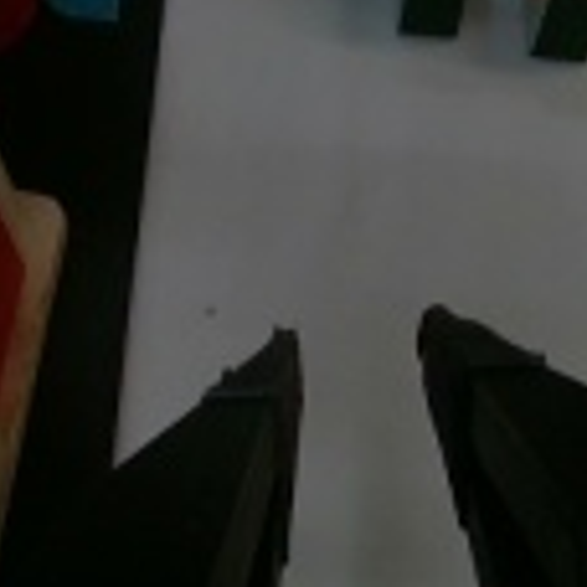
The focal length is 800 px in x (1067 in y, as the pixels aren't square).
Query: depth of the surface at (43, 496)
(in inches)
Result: 8.0 in
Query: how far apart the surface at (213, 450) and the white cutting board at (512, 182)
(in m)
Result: 0.152 m
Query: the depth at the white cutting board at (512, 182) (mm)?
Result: 227 mm
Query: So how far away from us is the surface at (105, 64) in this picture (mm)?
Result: 241 mm
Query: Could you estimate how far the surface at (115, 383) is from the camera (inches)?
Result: 8.3 in
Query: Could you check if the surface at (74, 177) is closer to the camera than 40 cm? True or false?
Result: True
